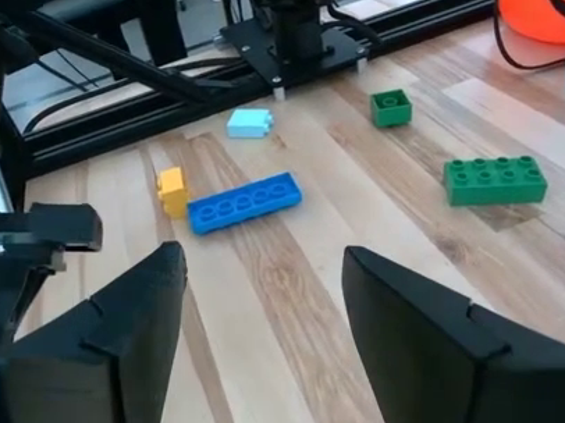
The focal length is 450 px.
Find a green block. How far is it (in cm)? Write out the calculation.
Location: (504, 181)
Edge pixels: (494, 159), (497, 204)
Span in pixels = √((497 − 494)² + (204 − 159)²) = 45 px
Real span ≈ 3.5 cm
Depth = focal length × real span / span in pixels = 450 × 3.5 / 45 = 35.0 cm
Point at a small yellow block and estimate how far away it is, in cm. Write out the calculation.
Location: (173, 195)
Edge pixels: (166, 170), (179, 218)
Span in pixels = √((179 − 166)² + (218 − 170)²) = 50 px
Real span ≈ 4.5 cm
Depth = focal length × real span / span in pixels = 450 × 4.5 / 50 = 40.5 cm
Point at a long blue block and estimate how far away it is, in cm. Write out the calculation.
Location: (216, 212)
Edge pixels: (189, 220), (297, 186)
Span in pixels = √((297 − 189)² + (220 − 186)²) = 113 px
Real span ≈ 9.8 cm
Depth = focal length × real span / span in pixels = 450 × 9.8 / 113 = 39.0 cm
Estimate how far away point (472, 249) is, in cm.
32.0
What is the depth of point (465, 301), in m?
0.07
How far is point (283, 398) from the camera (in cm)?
26.9
